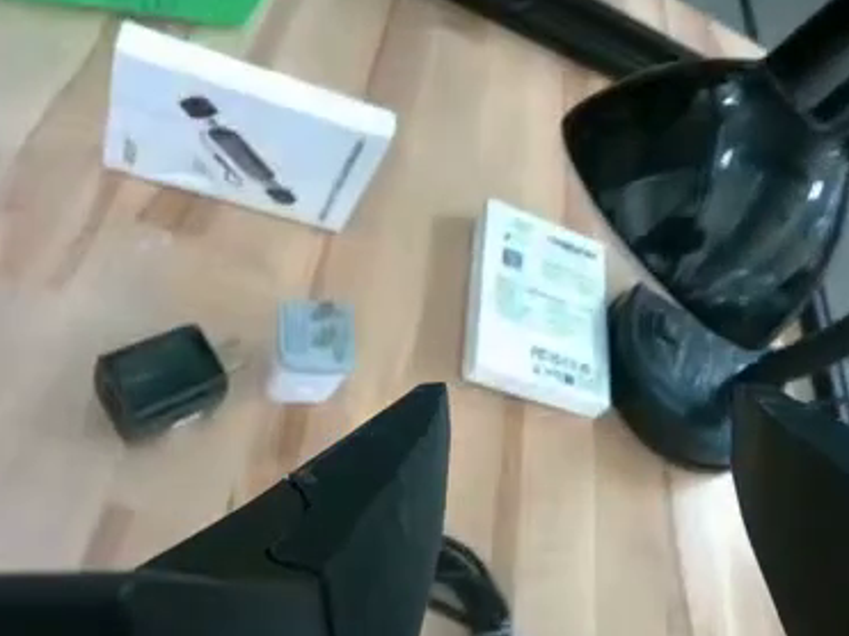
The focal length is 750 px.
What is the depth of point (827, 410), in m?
0.515
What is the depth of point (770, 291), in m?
0.290
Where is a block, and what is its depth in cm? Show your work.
Location: (163, 374)
Opposite edges: (143, 340), (178, 422)
Apparent span = √((178 − 143)² + (422 − 340)²) = 89 px
Physical span ≈ 3.4 cm
Distance from the camera = focal length × physical span / apparent span = 750 × 3.4 / 89 = 28.7 cm
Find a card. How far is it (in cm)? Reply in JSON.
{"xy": [543, 305], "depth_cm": 41.9}
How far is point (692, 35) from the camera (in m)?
0.724
